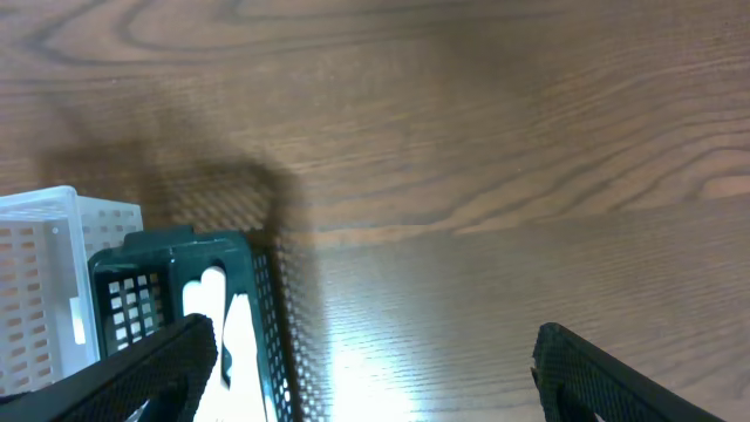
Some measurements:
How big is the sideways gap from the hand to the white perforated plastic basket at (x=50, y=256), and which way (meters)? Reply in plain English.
For the fingers to line up with the white perforated plastic basket at (x=50, y=256), the hand should shift 0.316 m left.
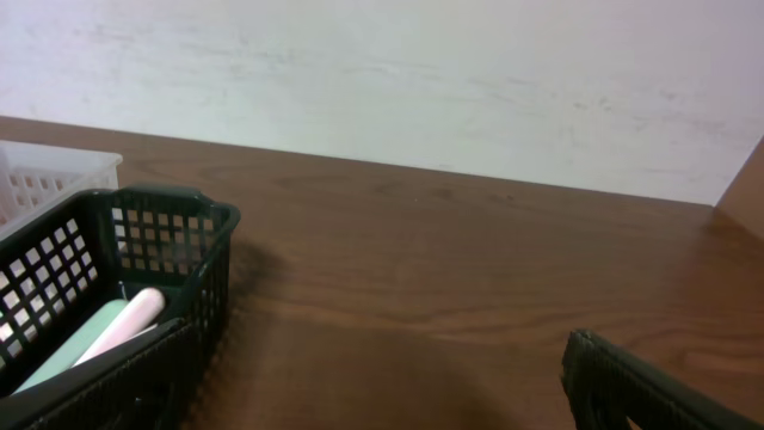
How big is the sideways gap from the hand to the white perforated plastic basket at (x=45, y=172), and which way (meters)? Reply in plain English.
For the fingers to line up with the white perforated plastic basket at (x=45, y=172), the hand should shift 0.296 m left.
